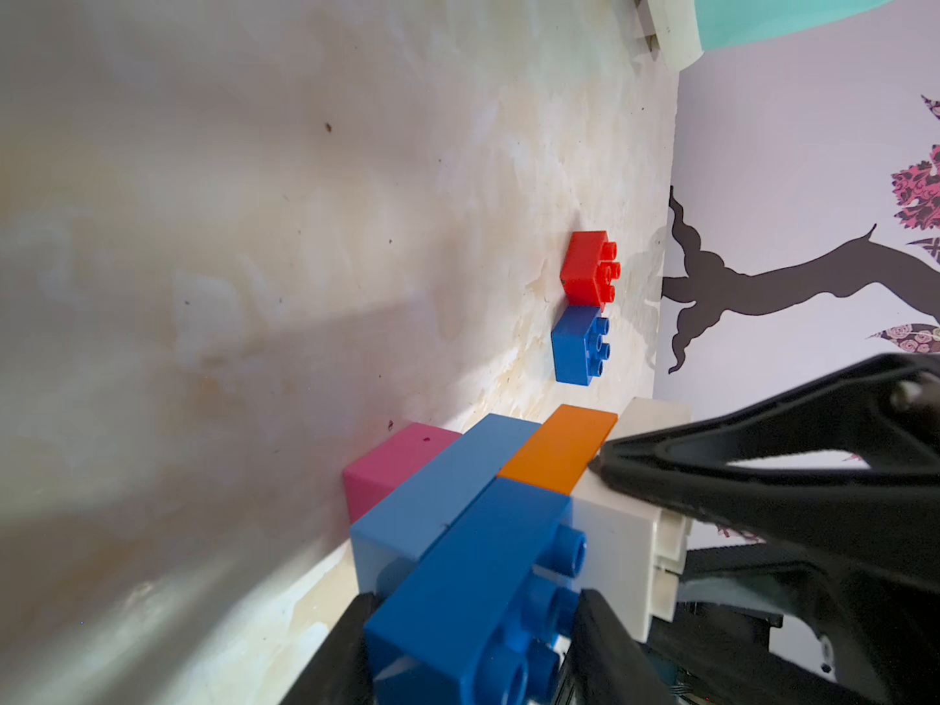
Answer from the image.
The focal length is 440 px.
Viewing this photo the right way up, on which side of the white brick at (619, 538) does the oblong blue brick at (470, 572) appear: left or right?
left
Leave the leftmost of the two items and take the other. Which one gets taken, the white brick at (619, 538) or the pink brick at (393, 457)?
the white brick
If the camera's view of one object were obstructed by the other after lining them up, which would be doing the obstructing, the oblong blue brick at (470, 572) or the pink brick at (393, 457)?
the oblong blue brick
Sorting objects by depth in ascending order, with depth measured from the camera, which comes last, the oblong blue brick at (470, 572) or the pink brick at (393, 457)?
the pink brick
